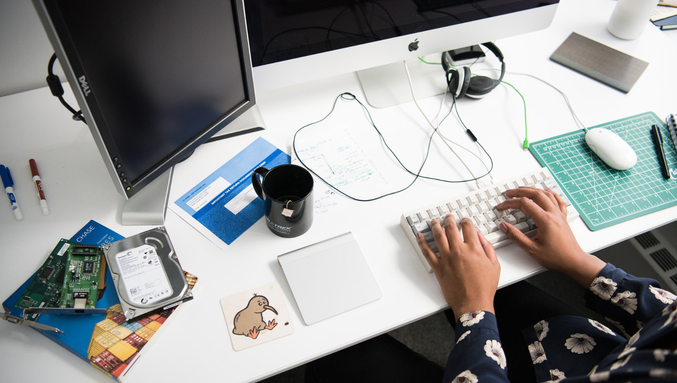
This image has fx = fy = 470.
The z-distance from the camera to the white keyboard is 81.0cm.
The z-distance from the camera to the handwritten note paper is 88.1cm.
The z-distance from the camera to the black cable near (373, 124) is 94.5cm.
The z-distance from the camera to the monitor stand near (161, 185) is 81.6cm.
